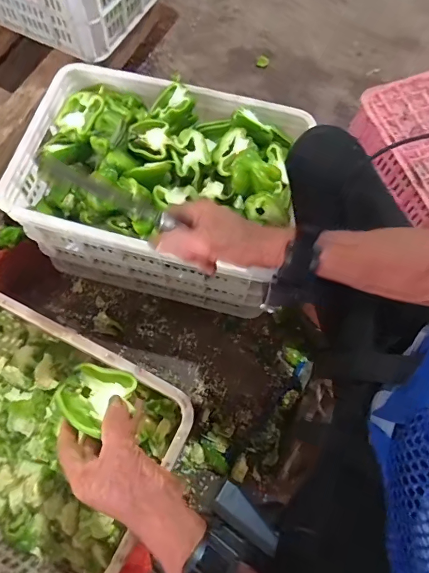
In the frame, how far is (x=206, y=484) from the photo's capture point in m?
0.770

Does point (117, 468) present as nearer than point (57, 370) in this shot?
Yes

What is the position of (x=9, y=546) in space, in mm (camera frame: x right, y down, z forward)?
(-330, 419, 638)

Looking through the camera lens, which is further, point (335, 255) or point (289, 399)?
point (289, 399)

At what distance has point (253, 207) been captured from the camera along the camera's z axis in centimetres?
67.8

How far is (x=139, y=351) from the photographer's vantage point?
0.861 m

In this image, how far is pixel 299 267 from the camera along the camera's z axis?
0.444m

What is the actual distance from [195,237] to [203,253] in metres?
0.020

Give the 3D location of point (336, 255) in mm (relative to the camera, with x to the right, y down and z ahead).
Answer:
(131, -34, 427)

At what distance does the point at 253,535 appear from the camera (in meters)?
0.352

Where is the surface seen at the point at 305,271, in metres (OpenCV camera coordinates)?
(0.101, -0.017, 0.446)

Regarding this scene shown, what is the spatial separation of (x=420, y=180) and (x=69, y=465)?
2.329 ft

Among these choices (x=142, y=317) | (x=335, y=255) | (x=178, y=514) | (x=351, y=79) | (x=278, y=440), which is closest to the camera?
(x=178, y=514)

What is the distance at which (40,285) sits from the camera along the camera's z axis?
88.4cm

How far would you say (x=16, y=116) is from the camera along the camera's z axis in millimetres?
887

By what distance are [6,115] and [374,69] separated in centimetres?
107.8

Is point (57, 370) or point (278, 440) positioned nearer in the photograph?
point (57, 370)

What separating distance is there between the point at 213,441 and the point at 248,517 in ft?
1.420

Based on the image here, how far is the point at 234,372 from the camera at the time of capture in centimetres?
85.7

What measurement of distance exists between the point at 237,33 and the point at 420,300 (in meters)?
1.152

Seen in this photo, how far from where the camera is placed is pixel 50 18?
88.2 centimetres

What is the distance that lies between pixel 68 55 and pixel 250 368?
84.2 cm

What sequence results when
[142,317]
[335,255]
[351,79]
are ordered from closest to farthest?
[335,255]
[142,317]
[351,79]
